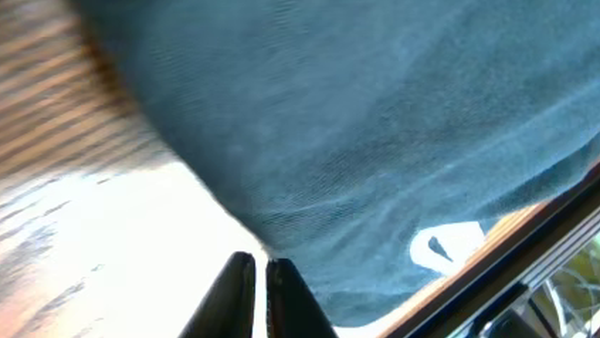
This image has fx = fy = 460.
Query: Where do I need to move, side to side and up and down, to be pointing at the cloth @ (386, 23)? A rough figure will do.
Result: right 3 cm, up 5 cm
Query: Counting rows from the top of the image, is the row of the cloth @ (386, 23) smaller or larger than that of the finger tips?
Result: smaller
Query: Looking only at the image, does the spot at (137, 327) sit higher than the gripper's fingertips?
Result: no
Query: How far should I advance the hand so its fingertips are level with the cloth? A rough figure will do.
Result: 2 cm
